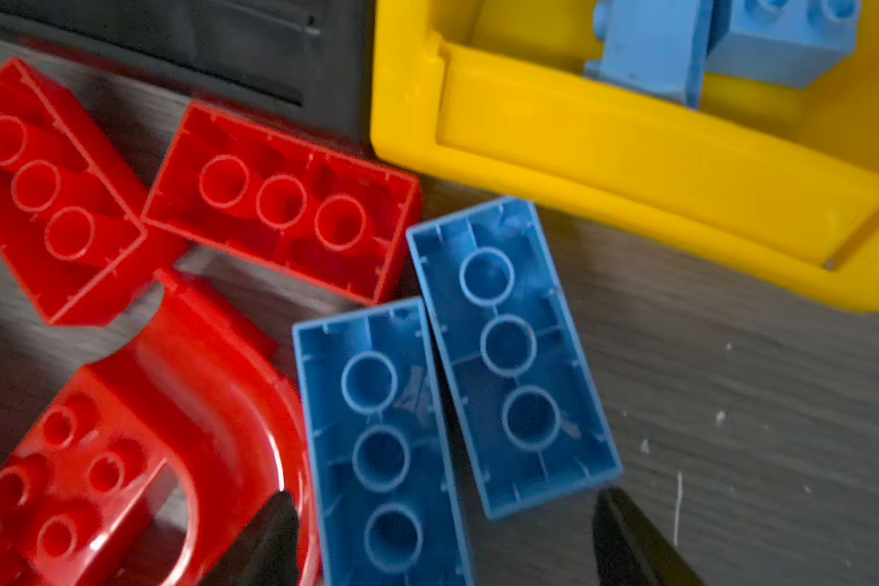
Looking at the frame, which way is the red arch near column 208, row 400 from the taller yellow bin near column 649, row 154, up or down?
down

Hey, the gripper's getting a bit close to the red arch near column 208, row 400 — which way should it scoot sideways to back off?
right

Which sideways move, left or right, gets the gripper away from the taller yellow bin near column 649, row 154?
left

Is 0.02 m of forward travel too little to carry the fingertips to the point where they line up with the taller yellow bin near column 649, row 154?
yep

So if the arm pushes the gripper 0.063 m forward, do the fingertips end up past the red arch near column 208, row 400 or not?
yep

